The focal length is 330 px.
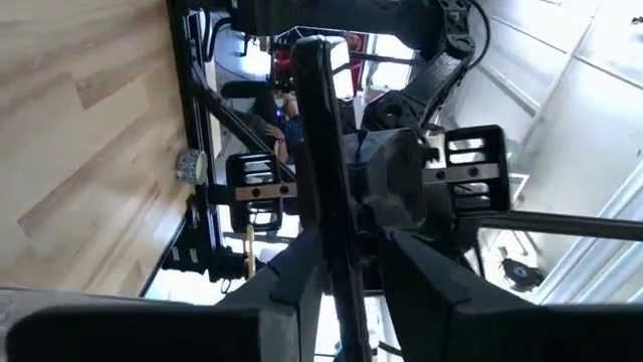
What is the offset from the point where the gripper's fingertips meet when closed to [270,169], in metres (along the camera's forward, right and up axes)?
(0.124, -0.048, 0.029)

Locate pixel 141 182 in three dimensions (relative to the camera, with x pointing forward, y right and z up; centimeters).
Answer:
(42.8, -24.1, 0.2)

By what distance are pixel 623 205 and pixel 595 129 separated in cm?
83.2

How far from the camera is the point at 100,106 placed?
0.34m

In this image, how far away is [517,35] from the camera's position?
12.567 ft

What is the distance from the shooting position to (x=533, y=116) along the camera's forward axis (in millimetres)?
3561

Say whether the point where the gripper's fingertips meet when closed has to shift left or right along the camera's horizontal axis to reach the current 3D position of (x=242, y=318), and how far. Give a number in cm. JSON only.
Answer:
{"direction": "left", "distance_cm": 1.9}

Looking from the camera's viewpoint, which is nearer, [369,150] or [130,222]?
[369,150]

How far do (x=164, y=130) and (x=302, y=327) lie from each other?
0.48m

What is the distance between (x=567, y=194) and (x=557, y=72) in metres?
1.25

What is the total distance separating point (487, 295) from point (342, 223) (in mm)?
44

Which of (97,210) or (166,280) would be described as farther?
(166,280)

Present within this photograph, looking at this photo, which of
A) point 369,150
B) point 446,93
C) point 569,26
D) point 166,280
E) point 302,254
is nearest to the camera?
point 302,254

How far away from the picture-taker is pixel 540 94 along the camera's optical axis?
350.7 cm

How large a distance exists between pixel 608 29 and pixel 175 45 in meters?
3.70

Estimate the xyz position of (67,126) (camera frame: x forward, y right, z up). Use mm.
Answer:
(294, -234, 53)

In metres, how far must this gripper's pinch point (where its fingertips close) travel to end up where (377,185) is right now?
0.05

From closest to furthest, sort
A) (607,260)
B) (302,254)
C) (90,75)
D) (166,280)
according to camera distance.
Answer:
(302,254), (90,75), (166,280), (607,260)

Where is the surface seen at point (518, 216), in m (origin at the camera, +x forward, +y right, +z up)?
(0.631, 0.381, -0.064)

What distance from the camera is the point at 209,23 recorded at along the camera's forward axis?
0.51 meters

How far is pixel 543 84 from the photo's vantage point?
3478 mm

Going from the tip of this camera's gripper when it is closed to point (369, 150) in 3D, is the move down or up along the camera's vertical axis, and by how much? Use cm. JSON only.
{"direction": "up", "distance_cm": 3.5}

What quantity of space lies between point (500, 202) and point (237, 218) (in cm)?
17.3

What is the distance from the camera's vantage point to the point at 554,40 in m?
3.34

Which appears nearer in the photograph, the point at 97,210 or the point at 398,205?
the point at 398,205

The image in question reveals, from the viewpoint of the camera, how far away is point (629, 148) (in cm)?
259.5

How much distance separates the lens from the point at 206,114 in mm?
592
